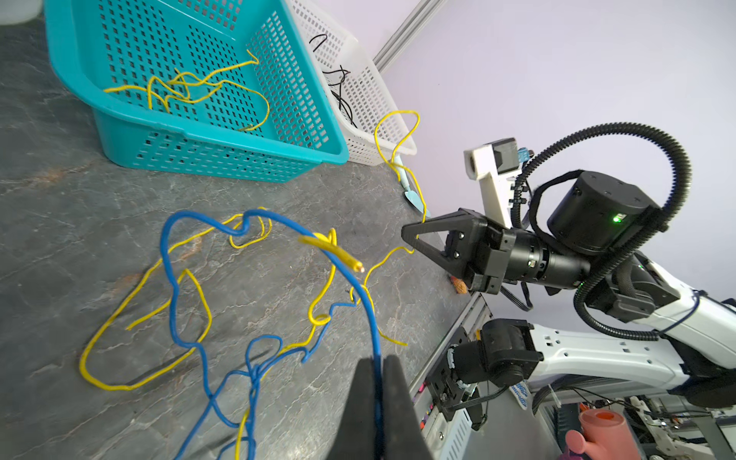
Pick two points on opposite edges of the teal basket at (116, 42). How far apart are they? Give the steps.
True size ≈ 27.2 cm
Edge pixels: (71, 91), (323, 91)
Size in pixels = 323 − 71 = 252 px
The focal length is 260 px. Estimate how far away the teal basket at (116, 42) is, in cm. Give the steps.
Distance = focal length × true size ÷ size in pixels = 260 × 27.2 ÷ 252 = 28.1 cm
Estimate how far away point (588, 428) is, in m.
0.651
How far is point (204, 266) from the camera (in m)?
0.263
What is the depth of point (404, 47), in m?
0.795
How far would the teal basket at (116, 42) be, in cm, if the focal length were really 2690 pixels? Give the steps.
Distance = focal length × true size ÷ size in pixels = 2690 × 27.2 ÷ 252 = 290.3 cm
